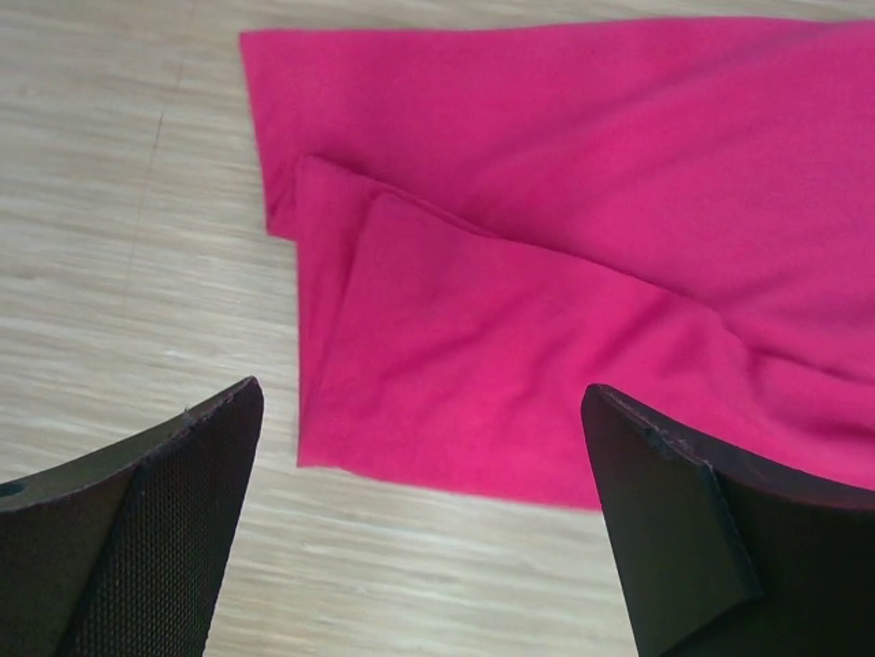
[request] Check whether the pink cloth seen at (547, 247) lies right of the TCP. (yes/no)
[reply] yes
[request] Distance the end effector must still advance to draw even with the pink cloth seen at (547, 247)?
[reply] about 11.5 centimetres
